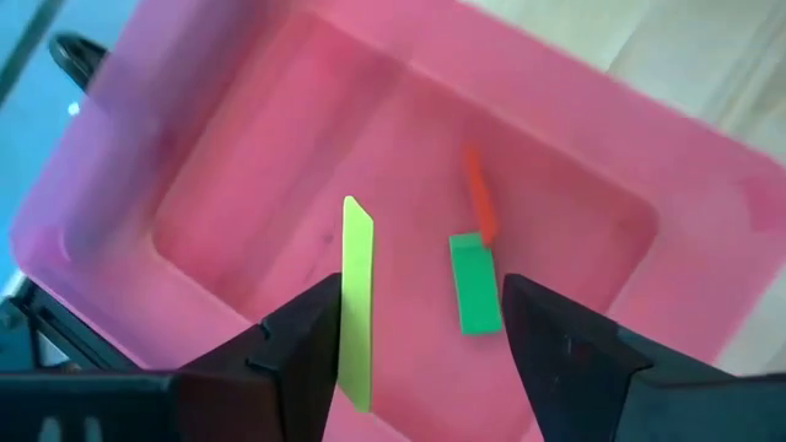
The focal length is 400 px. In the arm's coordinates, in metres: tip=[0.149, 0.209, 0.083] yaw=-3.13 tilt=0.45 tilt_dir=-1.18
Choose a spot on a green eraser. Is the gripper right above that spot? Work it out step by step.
Green eraser: pixel (473, 275)
Spot straight below the gripper: (450, 275)
Gap right in the image ~ 0.012 m
Gap up in the image ~ 0.000 m
Image right, in the arm's axes = (cos(yaw), sin(yaw)) = (cos(-3.13), sin(-3.13)) = (-1.000, -0.012)
Image up, in the arm's axes = (-sin(yaw), cos(yaw)) = (0.012, -1.000)
Move = gap right * image right + gap up * image up = 0.012 * (-1.000, -0.012) + 0.000 * (0.012, -1.000) = (-0.012, 0.000) m
Target = tip + move = (0.149, 0.209) + (-0.012, 0.000) = (0.137, 0.209) m
Length of the move = sqrt((-0.012)**2 + 0.000**2) = 0.012 m
Lined up (within 0.02 m)? 0.012 < 0.02, so yes
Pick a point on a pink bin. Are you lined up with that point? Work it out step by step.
Pink bin: pixel (272, 106)
Spot straight below the gripper: (450, 275)
Gap right in the image ~ -0.099 m
Gap up in the image ~ 0.095 m
Image right, in the arm's axes = (cos(yaw), sin(yaw)) = (cos(-3.13), sin(-3.13)) = (-1.000, -0.012)
Image up, in the arm's axes = (-sin(yaw), cos(yaw)) = (0.012, -1.000)
Move = gap right * image right + gap up * image up = -0.099 * (-1.000, -0.012) + 0.095 * (0.012, -1.000) = (0.100, -0.094) m
Target = tip + move = (0.149, 0.209) + (0.100, -0.094) = (0.249, 0.115) m
Length of the move = sqrt(0.100**2 + (-0.094)**2) = 0.137 m
Lined up (within 0.02 m)? 0.137 >= 0.02, so no
